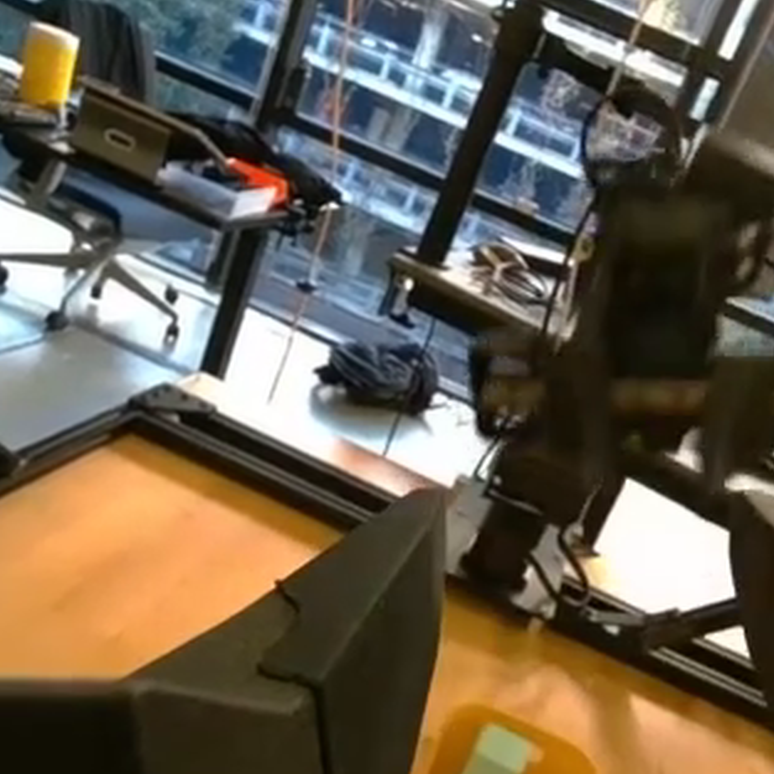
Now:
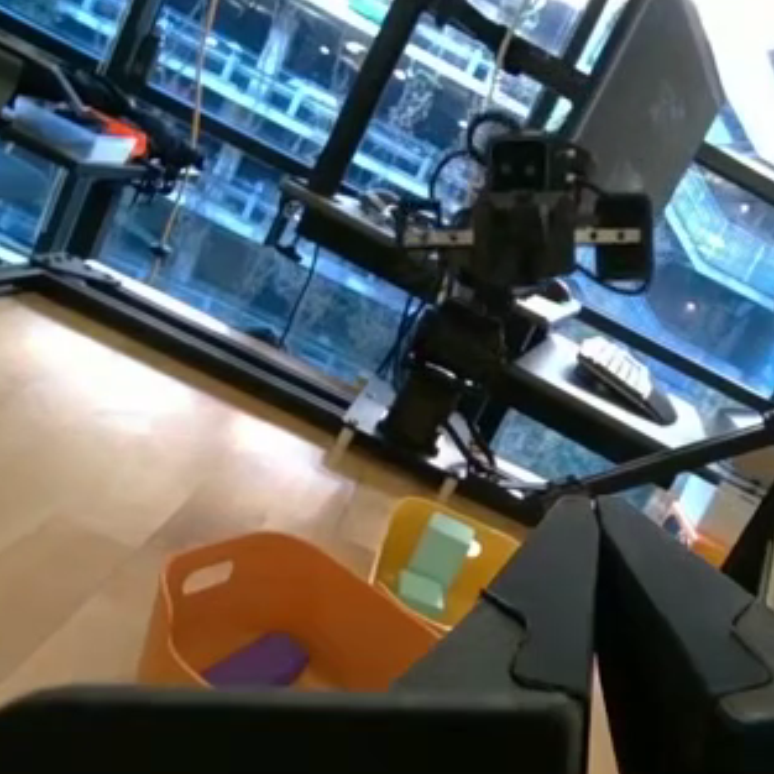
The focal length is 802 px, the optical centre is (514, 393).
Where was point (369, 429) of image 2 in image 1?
[453, 564]
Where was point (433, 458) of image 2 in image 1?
[519, 595]
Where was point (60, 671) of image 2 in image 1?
out of view
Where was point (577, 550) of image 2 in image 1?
on the gripper
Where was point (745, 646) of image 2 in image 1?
on the gripper
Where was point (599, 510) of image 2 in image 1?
on the gripper
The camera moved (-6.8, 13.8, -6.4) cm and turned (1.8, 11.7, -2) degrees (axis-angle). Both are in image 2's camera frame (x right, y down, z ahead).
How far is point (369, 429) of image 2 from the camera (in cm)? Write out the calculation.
Same point in image 1: (453, 564)
Lens distortion: small
With the camera's turn undone = (453, 564) rotated by (-1.8, -11.7, 2) degrees = (275, 592)
Shift in y = 592 - 429 = 163 px
Pixels from centre = 592 - 393 = 199 px
Depth = (focal length * move down - pixels from centre * move ahead) / shift = (802 * 13.8 - 199 * (-6.4)) / 163 = (11067.6 - (-1273.6)) / 163 = 12341.2 / 163 = 75.7 cm
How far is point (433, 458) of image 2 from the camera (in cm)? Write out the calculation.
Same point in image 1: (519, 595)
Lens distortion: small
With the camera's turn undone = (519, 595) rotated by (-1.8, -11.7, 2) degrees = (345, 624)
Shift in y = 624 - 458 = 166 px
Pixels from centre = 624 - 393 = 231 px
Depth = (focal length * move down - pixels from centre * move ahead) / shift = (802 * 13.8 - 231 * (-6.4)) / 166 = (11067.6 - (-1478.4)) / 166 = 12546 / 166 = 75.6 cm
